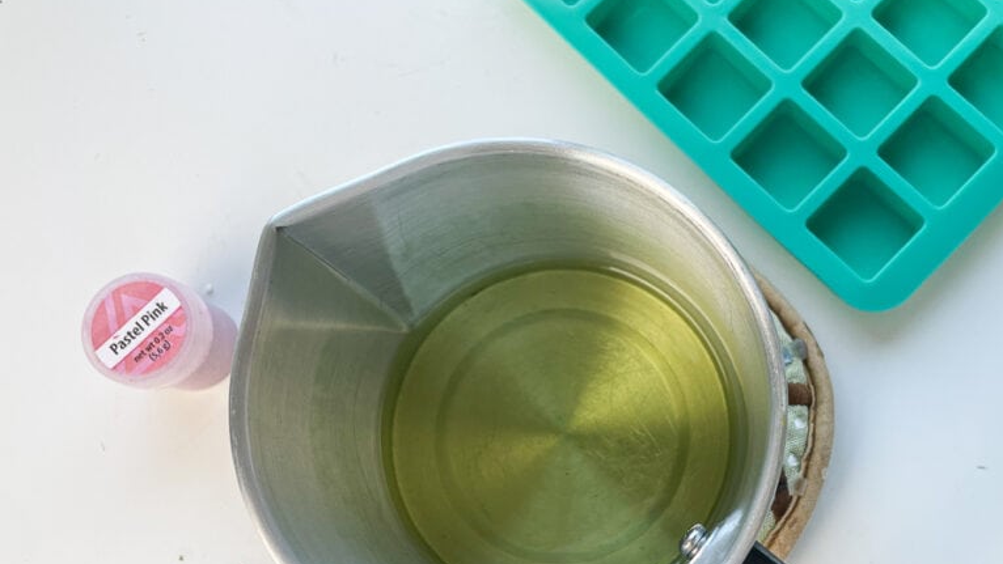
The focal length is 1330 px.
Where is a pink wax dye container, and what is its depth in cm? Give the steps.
Location: (157, 335)
Opposite edges: (85, 316), (232, 352)
Size in the image = √((232 − 85)² + (352 − 316)²) = 151 px
Physical size ≈ 4.5 cm
Distance from the camera = focal length × physical size / size in the image = 1330 × 4.5 / 151 = 39.6 cm
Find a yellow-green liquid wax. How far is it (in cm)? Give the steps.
Location: (558, 433)
Opposite edges: (413, 525), (709, 343)
Size in the image = √((709 − 413)² + (525 − 343)²) = 347 px
Physical size ≈ 10.7 cm
Distance from the camera = focal length × physical size / size in the image = 1330 × 10.7 / 347 = 41.0 cm
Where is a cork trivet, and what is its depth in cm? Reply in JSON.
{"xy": [787, 516], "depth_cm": 40.2}
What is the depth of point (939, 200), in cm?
43.0
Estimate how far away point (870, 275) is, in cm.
42.8
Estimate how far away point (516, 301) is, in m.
0.416
